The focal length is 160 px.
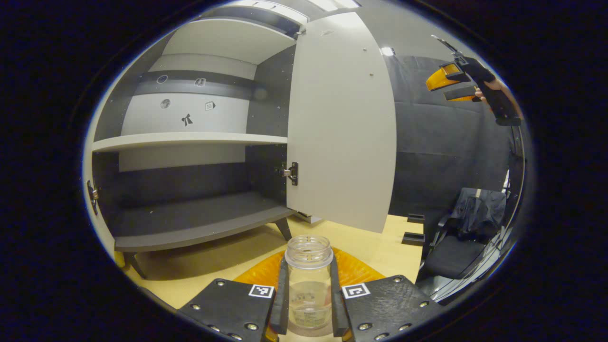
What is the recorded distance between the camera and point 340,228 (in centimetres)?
55.5

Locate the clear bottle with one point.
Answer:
[309, 280]

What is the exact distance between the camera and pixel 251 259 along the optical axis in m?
0.348

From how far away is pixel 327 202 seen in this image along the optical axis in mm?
325

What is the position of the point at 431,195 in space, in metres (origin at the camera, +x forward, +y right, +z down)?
(0.721, 0.829, 0.159)

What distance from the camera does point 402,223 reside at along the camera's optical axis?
529mm

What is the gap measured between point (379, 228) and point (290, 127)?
34.1 centimetres

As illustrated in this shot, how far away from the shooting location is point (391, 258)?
0.331 meters

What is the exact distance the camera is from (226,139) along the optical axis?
25.2cm

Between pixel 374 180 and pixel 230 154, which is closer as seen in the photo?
pixel 374 180

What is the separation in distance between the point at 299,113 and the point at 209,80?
0.423m

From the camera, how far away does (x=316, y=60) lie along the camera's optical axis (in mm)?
296

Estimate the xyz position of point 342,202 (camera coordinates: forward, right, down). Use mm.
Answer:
(302, 80, 66)

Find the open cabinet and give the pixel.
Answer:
(190, 142)

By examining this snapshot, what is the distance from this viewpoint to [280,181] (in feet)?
1.395

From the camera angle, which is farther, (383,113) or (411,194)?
(411,194)

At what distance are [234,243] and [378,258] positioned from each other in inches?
17.88

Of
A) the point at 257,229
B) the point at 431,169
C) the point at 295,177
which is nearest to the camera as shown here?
the point at 295,177

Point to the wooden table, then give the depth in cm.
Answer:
[204, 266], 27.2 cm

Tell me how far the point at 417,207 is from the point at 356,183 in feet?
2.845
